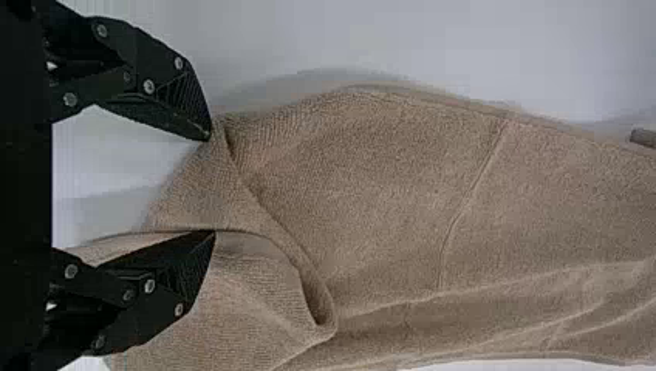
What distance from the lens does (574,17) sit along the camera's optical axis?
28.1 centimetres

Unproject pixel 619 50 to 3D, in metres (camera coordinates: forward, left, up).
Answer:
(0.293, -0.252, 0.118)

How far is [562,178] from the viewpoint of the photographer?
0.323m

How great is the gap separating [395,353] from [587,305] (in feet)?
0.718

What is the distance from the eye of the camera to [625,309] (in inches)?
14.48

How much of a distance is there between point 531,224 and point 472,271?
7.6 centimetres

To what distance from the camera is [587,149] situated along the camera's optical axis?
0.316 m

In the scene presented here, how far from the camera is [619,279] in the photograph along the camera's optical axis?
360 millimetres

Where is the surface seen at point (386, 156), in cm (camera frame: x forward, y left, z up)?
(30.2, -4.8, 2.4)

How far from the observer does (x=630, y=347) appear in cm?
38.3

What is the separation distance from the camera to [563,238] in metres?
0.339

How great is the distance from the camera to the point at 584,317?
0.380 meters

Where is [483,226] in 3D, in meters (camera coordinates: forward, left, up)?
(0.334, -0.150, -0.042)

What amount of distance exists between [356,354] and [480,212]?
19.0 cm

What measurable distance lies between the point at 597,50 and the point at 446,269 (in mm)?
241

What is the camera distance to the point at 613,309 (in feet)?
1.215

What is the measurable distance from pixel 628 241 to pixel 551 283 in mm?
84

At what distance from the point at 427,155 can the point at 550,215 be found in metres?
0.148
